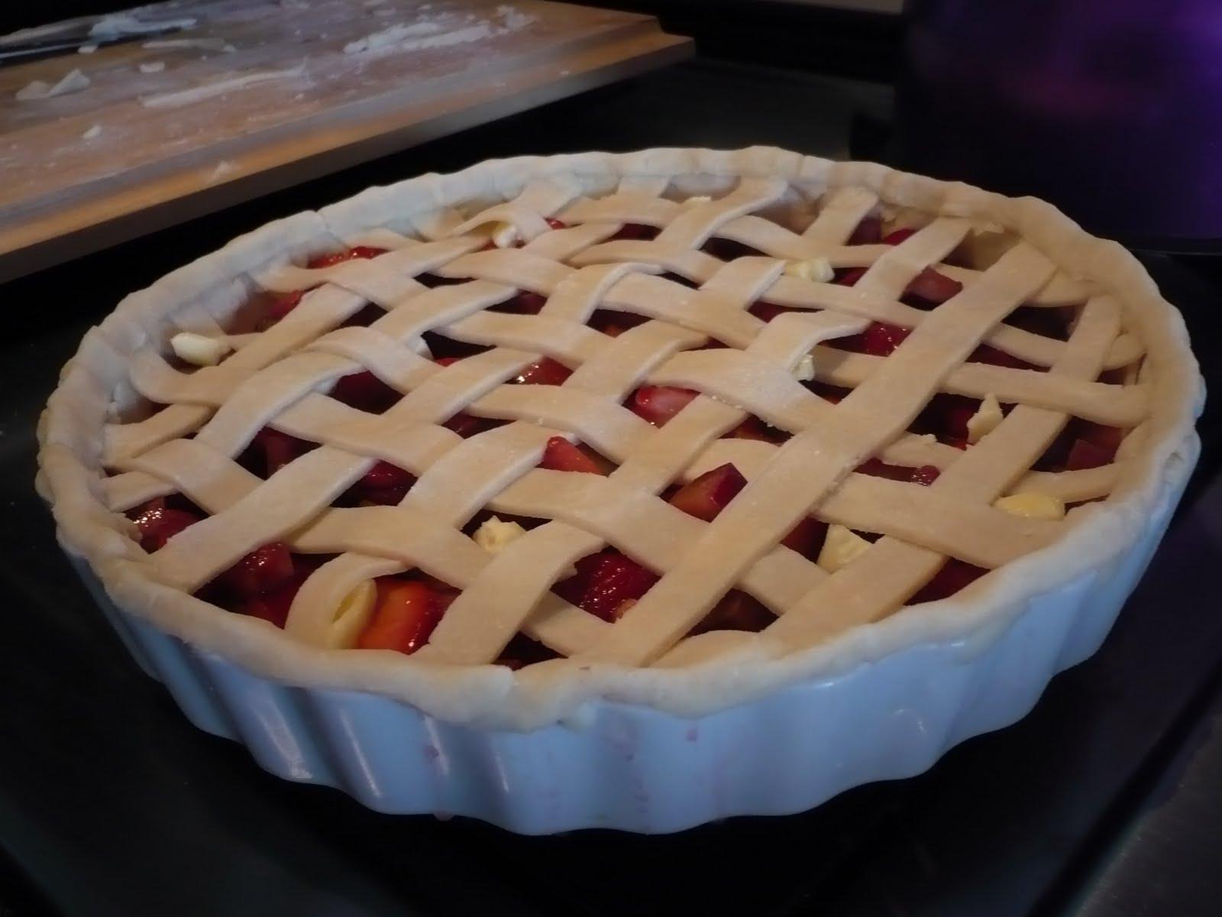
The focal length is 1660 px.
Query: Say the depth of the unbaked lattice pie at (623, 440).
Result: 39cm.
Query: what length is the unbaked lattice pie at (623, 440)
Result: 27cm.
